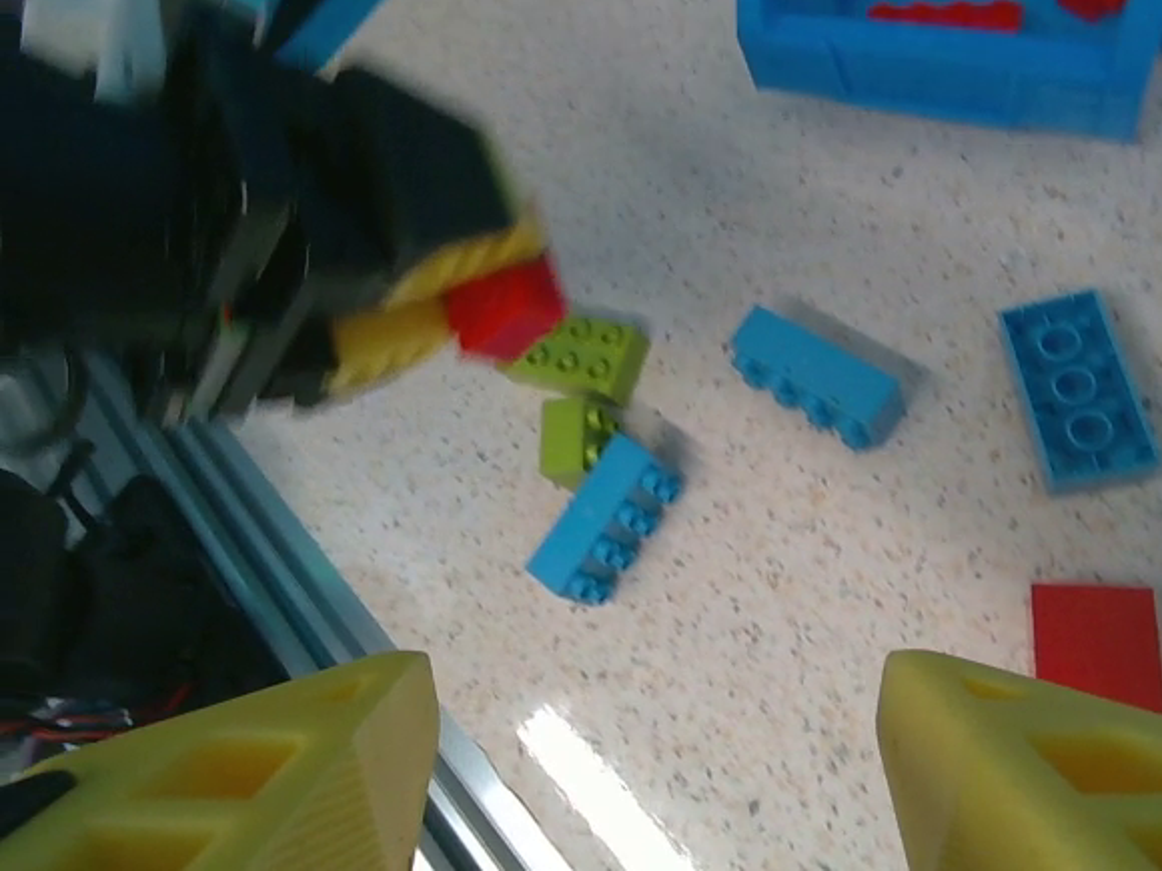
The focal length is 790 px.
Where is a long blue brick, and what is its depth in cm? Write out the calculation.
Position in the image: (812, 375)
Opposite edges: (795, 409), (835, 344)
Span in pixels = √((835 − 795)² + (409 − 344)²) = 76 px
True span ≈ 2.7 cm
Depth = focal length × true span ÷ span in pixels = 790 × 2.7 ÷ 76 = 28.1 cm
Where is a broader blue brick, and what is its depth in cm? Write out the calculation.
Position in the image: (1082, 391)
Opposite edges: (1051, 297), (1106, 484)
Span in pixels = √((1106 − 1051)² + (484 − 297)²) = 195 px
True span ≈ 6.6 cm
Depth = focal length × true span ÷ span in pixels = 790 × 6.6 ÷ 195 = 26.7 cm
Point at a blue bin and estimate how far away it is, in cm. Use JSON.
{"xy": [942, 79], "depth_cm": 29.1}
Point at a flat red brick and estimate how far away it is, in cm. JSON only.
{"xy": [1096, 641], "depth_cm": 22.0}
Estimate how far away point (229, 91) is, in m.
0.149
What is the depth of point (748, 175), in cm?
36.3
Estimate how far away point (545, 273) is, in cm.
23.4
